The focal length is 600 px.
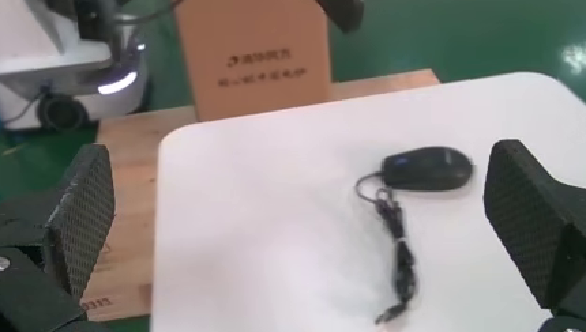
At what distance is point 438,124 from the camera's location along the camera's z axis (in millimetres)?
787

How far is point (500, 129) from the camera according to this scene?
77.2 cm

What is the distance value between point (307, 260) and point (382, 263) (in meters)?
0.073

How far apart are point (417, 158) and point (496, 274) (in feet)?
0.522

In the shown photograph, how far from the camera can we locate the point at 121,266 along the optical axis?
1.460 meters

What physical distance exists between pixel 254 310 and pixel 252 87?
104.3cm

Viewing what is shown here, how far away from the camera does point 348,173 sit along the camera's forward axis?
0.709 m

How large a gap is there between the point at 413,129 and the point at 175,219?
1.081 feet

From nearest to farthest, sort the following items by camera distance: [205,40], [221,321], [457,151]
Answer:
[221,321]
[457,151]
[205,40]

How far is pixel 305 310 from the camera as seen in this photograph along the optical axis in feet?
1.802

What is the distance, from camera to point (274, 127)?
0.790 metres

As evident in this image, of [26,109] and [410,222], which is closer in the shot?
[410,222]

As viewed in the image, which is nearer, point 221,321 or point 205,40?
point 221,321

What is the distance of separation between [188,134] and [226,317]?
11.98 inches

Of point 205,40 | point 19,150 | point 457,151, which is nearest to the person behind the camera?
point 457,151

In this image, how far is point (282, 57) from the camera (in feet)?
4.890

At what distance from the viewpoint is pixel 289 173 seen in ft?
2.330

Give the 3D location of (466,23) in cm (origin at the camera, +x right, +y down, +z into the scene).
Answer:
(67.7, -55.8, 231.9)

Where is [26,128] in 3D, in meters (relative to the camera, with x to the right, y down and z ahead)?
(-1.046, -0.147, 2.280)

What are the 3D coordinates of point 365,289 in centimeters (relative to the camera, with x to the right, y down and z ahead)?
(6.8, 11.5, 56.8)

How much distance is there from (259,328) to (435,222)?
0.225 metres

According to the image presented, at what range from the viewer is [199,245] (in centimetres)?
61.5

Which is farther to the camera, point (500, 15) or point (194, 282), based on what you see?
point (500, 15)
